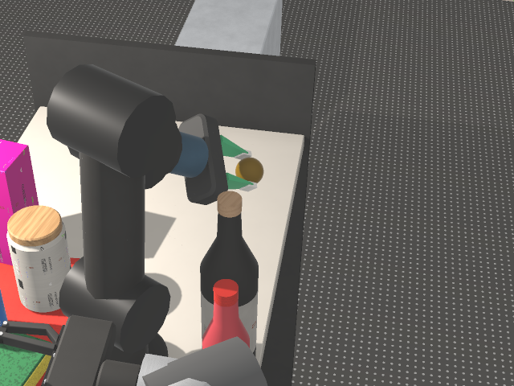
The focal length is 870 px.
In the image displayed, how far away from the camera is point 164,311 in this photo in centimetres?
114.9

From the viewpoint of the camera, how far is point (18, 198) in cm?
131.2

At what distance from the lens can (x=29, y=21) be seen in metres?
3.66

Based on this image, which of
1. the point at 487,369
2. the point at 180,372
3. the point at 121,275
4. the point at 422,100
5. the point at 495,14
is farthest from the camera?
the point at 495,14

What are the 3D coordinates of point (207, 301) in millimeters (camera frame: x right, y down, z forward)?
(-64, 140, 1132)

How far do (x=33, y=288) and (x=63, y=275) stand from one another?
47 mm

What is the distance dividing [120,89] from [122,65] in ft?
2.36

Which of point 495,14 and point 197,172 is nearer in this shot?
point 197,172

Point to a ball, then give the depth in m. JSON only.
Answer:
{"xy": [250, 170], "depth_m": 1.290}

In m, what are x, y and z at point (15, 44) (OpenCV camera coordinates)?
(-0.971, -0.596, 3.512)

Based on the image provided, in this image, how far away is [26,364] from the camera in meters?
1.19

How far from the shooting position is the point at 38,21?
3.67m

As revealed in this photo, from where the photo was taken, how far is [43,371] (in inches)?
47.86

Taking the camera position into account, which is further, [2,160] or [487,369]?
[487,369]

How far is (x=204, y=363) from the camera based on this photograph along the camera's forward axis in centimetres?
92.3

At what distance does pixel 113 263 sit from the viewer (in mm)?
1056

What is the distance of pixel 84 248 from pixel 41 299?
10.03 inches

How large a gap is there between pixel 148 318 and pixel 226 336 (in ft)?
0.39
